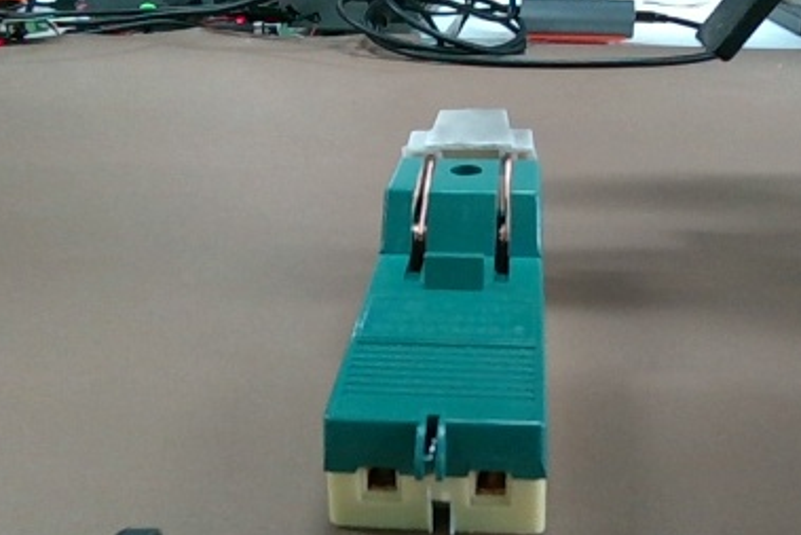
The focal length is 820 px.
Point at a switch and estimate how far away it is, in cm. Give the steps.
Pixel: (440, 339)
Edges: (356, 323), (546, 323)
Span in pixels = 546 − 356 = 190 px
Real span ≈ 4.3 cm
Depth = focal length × real span / span in pixels = 820 × 4.3 / 190 = 18.6 cm
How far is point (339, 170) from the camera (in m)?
0.372
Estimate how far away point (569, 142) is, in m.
0.409
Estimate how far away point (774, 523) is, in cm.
17.0
